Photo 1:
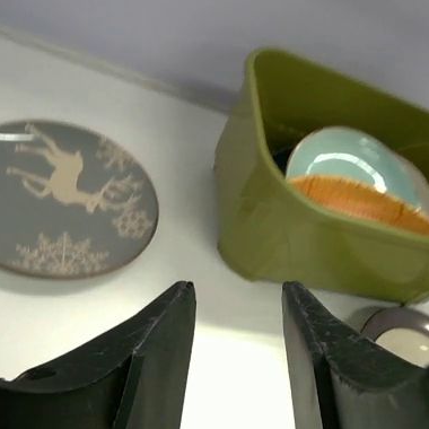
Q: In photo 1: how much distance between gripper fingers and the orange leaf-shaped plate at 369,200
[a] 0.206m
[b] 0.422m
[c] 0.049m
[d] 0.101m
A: [b] 0.422m
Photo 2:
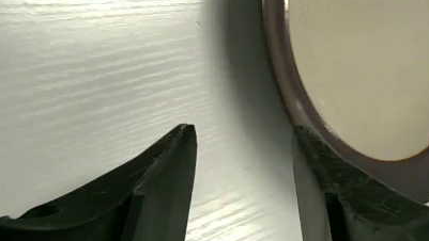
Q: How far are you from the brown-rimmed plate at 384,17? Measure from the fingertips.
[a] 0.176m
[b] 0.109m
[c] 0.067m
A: [a] 0.176m
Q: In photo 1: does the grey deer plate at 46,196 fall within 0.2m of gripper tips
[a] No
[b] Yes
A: [a] No
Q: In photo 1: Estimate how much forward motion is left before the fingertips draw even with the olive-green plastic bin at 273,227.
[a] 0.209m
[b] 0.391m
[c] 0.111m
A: [a] 0.209m
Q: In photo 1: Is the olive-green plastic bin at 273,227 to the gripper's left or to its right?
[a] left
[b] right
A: [b] right
